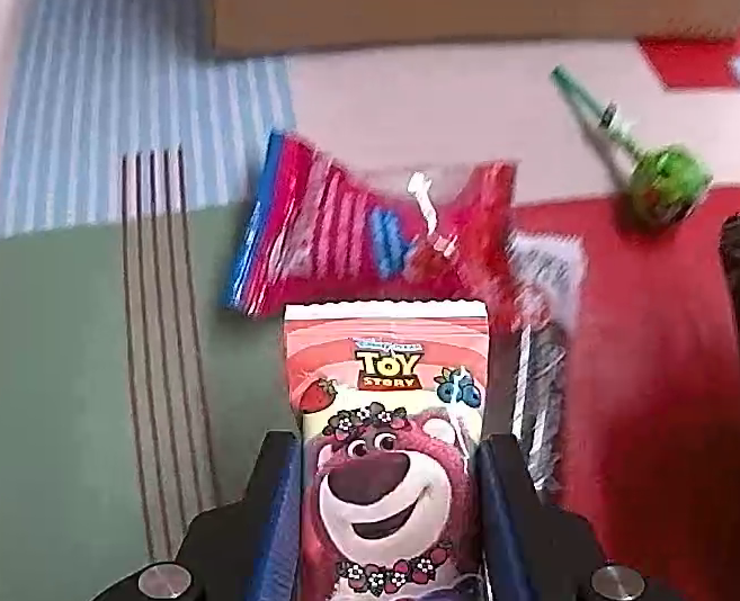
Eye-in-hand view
How much farther from the viewer is pixel (462,416) than pixel (493,527)? (in millimeters)
Answer: 21 mm.
From where this photo was taken, how far away is pixel (402,431)? (in millimeters)
Answer: 119 mm.
Pixel (123,467) from pixel (669,411), distance? (in millimeters)
Answer: 147 mm.
how much further back is pixel (308,124) compared to pixel (123,467)
(in millimeters)
Answer: 57 mm.
Give me the depth of pixel (669,411). (in millimeters)
Answer: 181 mm.
Give the depth of pixel (131,173) relative to the camera. (in millimeters)
Answer: 201 mm.
